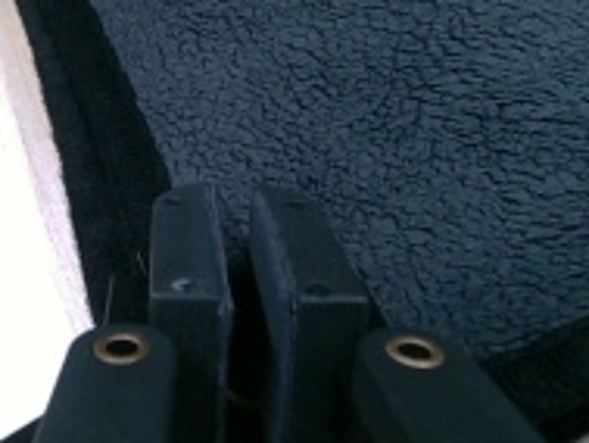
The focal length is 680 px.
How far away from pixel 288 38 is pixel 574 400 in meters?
0.080

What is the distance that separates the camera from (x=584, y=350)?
0.317 ft

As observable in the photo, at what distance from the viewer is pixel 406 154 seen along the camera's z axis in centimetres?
11.3

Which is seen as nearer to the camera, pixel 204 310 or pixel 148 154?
pixel 204 310

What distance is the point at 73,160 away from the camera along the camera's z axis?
127mm

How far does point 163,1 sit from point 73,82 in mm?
28

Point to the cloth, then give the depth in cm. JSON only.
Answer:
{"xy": [465, 17], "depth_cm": 13.4}

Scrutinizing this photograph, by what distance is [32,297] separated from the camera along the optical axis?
0.122 m

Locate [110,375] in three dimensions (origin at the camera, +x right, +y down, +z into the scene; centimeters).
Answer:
(-1.7, 1.5, 6.2)

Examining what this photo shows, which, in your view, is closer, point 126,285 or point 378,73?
point 126,285

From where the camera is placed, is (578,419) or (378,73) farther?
(378,73)

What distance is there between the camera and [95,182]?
4.66 inches

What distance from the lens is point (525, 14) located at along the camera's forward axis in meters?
0.133

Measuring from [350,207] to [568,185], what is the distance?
1.21 inches

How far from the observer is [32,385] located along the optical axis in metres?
0.115

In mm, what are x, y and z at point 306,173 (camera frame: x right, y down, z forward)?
(2, -8, 112)

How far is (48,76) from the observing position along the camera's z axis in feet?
0.469

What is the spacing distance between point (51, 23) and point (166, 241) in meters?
0.093
